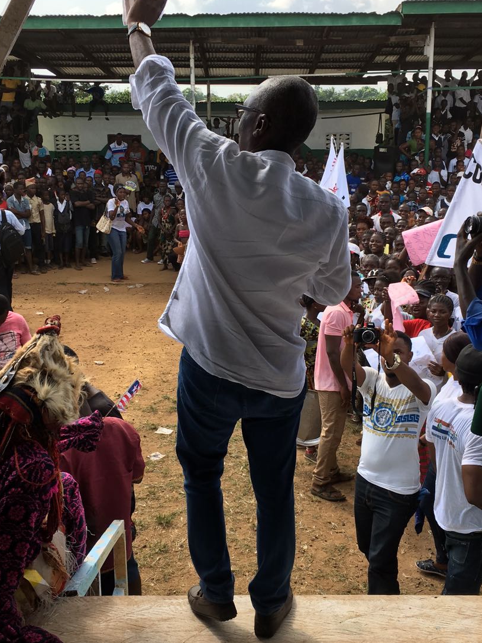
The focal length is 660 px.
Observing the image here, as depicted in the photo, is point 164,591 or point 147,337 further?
point 147,337

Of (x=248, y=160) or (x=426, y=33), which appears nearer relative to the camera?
(x=248, y=160)

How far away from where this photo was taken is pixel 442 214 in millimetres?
11329

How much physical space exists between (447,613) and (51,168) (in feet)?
54.0

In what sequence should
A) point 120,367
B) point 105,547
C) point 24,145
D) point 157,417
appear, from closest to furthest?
point 105,547 → point 157,417 → point 120,367 → point 24,145

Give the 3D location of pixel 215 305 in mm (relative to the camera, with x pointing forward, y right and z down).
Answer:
(1836, -71, -46)

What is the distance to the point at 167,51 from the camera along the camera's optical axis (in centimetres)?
1614

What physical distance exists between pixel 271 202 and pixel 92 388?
2.51 meters

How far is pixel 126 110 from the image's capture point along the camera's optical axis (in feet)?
63.4

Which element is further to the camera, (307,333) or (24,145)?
(24,145)

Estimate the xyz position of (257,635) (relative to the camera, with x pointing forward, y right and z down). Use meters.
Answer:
(2.06, 0.05, 0.99)

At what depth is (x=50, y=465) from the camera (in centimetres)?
210

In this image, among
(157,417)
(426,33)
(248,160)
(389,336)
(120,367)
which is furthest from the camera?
(426,33)

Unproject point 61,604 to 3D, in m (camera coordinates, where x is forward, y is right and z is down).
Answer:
(2.24, -0.61, 0.96)

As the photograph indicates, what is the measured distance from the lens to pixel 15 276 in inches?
556

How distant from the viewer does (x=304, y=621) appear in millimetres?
2144

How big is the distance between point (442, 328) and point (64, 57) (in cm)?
1529

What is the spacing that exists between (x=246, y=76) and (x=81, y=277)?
25.0 ft

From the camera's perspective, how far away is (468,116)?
17.0m

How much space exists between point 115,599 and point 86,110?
19.3 metres

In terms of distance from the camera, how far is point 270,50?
52.9 ft

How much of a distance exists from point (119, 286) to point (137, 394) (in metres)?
6.07

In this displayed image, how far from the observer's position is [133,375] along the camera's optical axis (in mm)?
8359
